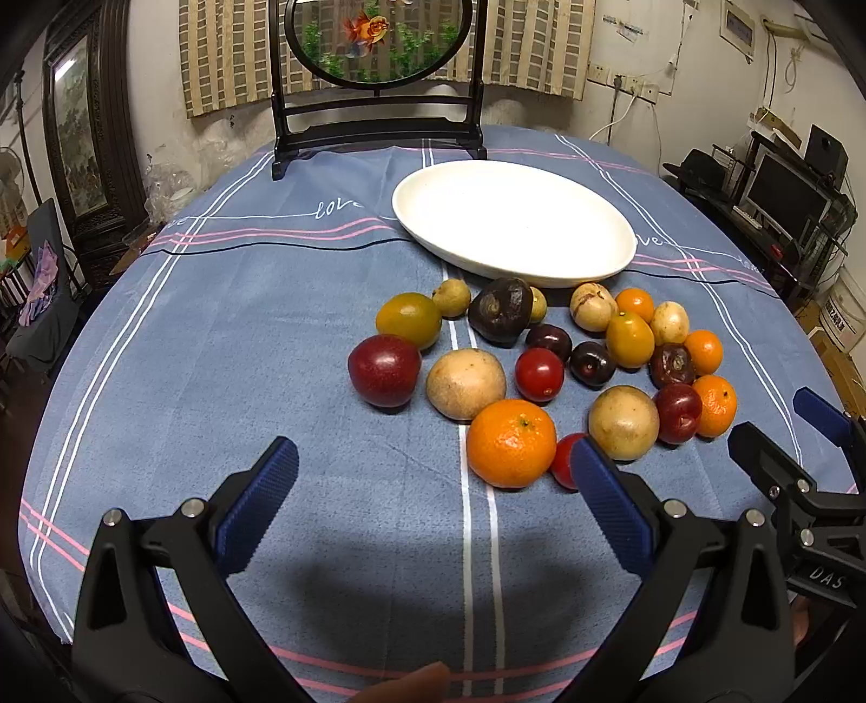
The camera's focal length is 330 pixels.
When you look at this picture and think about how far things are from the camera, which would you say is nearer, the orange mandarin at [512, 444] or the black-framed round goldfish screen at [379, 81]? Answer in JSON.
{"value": "orange mandarin"}
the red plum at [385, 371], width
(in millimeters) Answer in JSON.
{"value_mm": 40}
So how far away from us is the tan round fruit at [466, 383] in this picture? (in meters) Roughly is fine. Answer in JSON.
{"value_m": 0.18}
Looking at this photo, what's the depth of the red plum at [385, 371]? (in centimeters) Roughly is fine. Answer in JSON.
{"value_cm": 17}
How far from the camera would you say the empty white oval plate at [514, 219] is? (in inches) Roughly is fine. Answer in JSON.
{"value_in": 13}
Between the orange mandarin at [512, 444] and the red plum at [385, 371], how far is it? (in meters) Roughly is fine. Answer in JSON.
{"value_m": 0.07}
